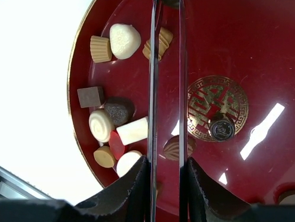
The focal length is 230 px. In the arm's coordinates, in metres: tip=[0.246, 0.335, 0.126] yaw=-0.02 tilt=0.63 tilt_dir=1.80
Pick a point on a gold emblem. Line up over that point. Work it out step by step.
Gold emblem: pixel (217, 108)
Going straight down, the gripper lands at: (186, 125)
Error right in the picture ≈ 0.032 m
Error up in the picture ≈ 0.020 m
Picture right, in the arm's axes = (cos(yaw), sin(yaw)) = (cos(-0.02), sin(-0.02)) = (1.000, -0.020)
Picture up, in the arm's axes = (-sin(yaw), cos(yaw)) = (0.020, 1.000)
Move = error right · picture right + error up · picture up = 0.032 · (1.000, -0.020) + 0.020 · (0.020, 1.000) = (0.032, 0.019) m
Target = tip + move = (0.246, 0.335) + (0.032, 0.019) = (0.278, 0.354) m
Length of the move = √(0.032² + 0.019²) = 0.037 m
Lined up to begin with (within 0.02 m)? 0.037 ≥ 0.02, so no
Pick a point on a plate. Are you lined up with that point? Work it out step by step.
Plate: pixel (266, 50)
Going straight down, the gripper lands at: (186, 125)
Error right in the picture ≈ 0.073 m
Error up in the picture ≈ 0.075 m
Picture right, in the arm's axes = (cos(yaw), sin(yaw)) = (cos(-0.02), sin(-0.02)) = (1.000, -0.020)
Picture up, in the arm's axes = (-sin(yaw), cos(yaw)) = (0.020, 1.000)
Move = error right · picture right + error up · picture up = 0.073 · (1.000, -0.020) + 0.075 · (0.020, 1.000) = (0.074, 0.074) m
Target = tip + move = (0.246, 0.335) + (0.074, 0.074) = (0.320, 0.409) m
Length of the move = √(0.074² + 0.074²) = 0.105 m
Lined up (within 0.02 m)? 0.105 ≥ 0.02, so no
